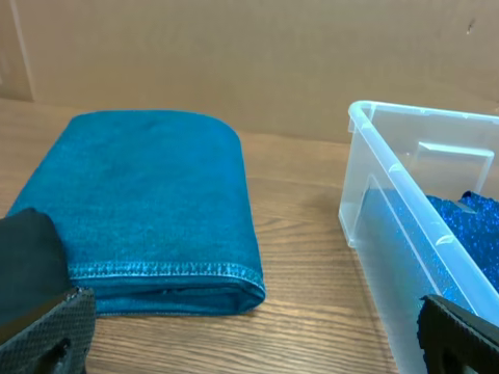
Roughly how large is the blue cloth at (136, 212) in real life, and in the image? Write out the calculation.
Actual size ≈ 20.4 cm
Endpoints: (9, 212), (250, 212)
Size in pixels = 250 - 9 = 241 px
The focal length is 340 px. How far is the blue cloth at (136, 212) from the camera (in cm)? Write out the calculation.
Distance = focal length * actual size / size in pixels = 340 * 20.4 / 241 = 28.8 cm
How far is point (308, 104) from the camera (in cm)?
58.4
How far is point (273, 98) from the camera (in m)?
0.582
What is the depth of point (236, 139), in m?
0.454
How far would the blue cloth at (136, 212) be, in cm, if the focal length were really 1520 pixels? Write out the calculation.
Distance = focal length * actual size / size in pixels = 1520 * 20.4 / 241 = 128.7 cm
